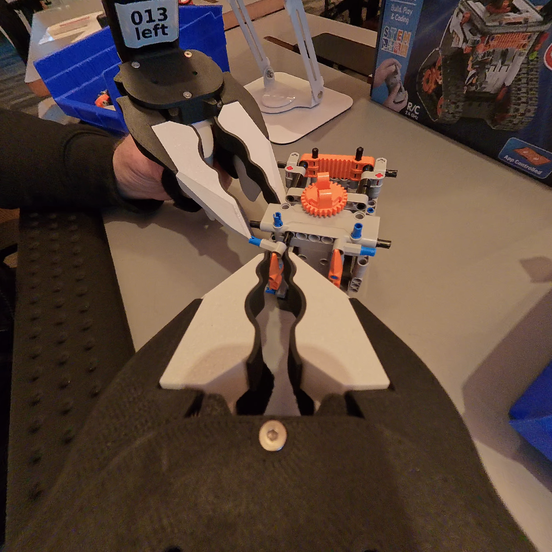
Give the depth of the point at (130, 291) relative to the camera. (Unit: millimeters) 259 mm
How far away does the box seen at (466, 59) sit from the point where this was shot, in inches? 10.0 in
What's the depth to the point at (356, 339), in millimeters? 77 mm
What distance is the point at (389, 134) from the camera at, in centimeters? 33.6 cm
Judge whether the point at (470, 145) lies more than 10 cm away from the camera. Yes
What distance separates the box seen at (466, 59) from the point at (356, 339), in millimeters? 363 mm
